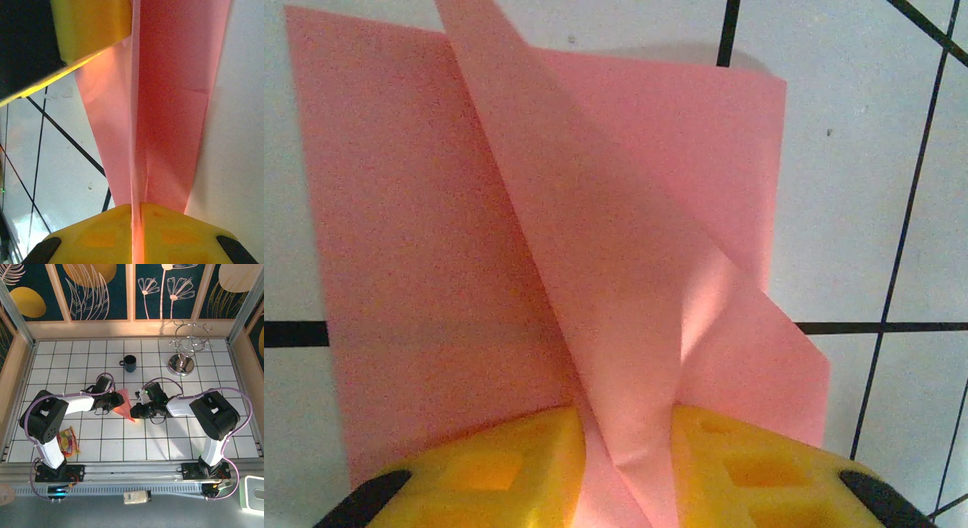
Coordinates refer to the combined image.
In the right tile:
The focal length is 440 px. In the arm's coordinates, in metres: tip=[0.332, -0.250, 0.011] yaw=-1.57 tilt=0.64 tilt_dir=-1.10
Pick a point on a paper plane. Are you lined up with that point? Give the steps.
Paper plane: at (539, 220)
Going straight down, the gripper lands at: (620, 425)
Gap right in the picture ≈ -0.017 m
Gap up in the picture ≈ 0.044 m
Picture right, in the arm's axes = (cos(yaw), sin(yaw)) = (cos(-1.57), sin(-1.57)) = (0.001, -1.000)
Picture up, in the arm's axes = (-sin(yaw), cos(yaw)) = (1.000, 0.001)
Move = gap right × picture right + gap up × picture up = -0.017 × (0.001, -1.000) + 0.044 × (1.000, 0.001) = (0.044, 0.017) m
New position = tip + move = (0.332, -0.250) + (0.044, 0.017) = (0.376, -0.233) m
Length of the move = √(0.044² + 0.017²) = 0.047 m
Lined up (within 0.02 m)? 0.047 ≥ 0.02, so no
